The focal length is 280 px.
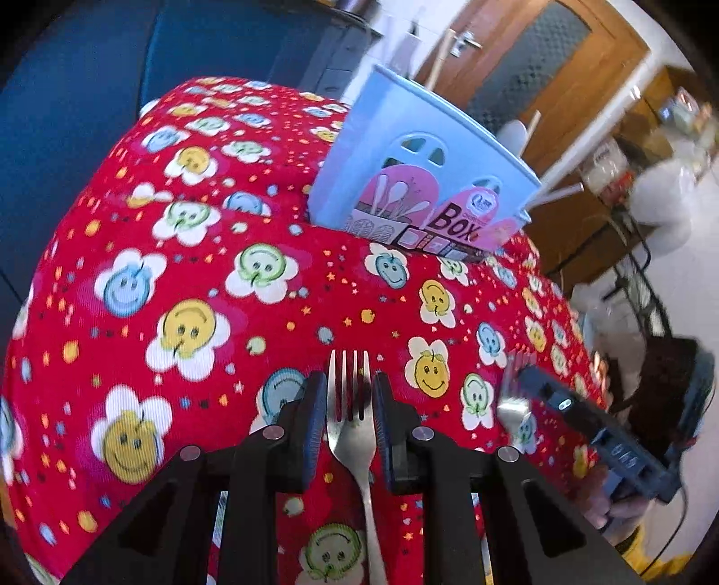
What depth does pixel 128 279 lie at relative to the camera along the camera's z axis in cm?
10.4

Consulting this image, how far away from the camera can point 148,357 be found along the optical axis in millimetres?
94

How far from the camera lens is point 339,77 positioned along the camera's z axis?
3.258 ft

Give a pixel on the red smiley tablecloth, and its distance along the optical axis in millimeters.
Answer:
(189,278), 121 millimeters

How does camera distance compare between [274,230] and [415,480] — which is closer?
[415,480]

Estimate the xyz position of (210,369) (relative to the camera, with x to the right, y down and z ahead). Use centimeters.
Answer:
(-6.1, 2.6, 10.6)

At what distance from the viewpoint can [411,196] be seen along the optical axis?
166mm

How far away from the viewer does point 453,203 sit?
6.91 inches

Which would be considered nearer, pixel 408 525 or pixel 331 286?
pixel 408 525

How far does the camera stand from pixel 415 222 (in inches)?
7.37

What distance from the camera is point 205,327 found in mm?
114

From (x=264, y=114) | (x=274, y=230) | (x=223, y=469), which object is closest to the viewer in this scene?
(x=223, y=469)

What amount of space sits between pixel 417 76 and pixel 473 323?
1.447 metres

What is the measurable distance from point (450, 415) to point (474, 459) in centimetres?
8.7

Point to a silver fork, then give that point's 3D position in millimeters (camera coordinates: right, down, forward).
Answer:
(350, 419), at (-1, 50, 118)

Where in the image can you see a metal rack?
(638, 269)

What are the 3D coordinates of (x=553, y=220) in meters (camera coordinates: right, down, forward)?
(0.990, -0.434, 1.061)

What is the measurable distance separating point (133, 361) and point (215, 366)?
39 millimetres

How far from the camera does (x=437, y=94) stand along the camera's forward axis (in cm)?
104.8

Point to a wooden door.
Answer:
(530, 58)

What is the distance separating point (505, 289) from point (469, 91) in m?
1.353
